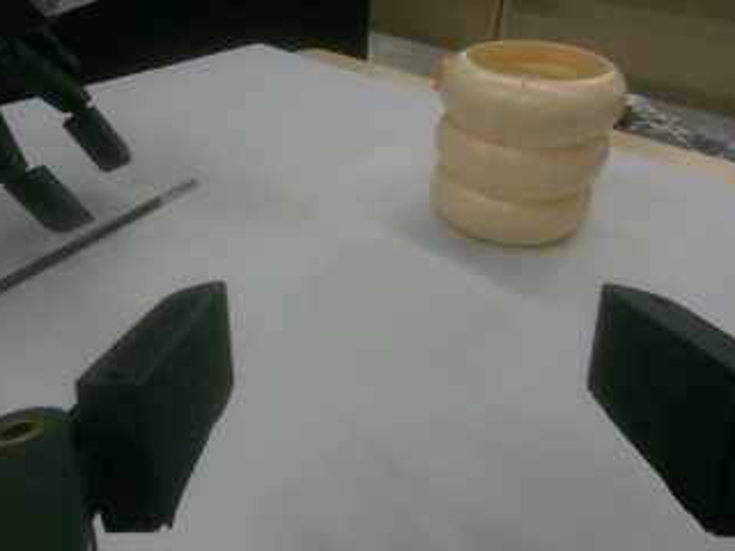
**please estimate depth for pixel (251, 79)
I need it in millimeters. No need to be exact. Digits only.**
544

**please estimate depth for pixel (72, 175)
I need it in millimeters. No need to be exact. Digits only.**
374

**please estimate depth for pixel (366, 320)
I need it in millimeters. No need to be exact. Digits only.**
261

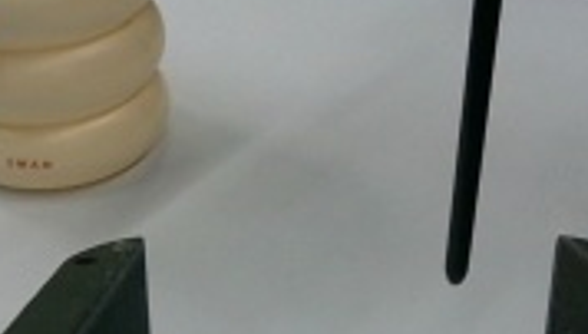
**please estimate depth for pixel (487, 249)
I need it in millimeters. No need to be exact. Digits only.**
291

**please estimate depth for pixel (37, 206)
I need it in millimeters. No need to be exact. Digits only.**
299

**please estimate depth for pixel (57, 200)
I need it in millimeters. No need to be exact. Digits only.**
303

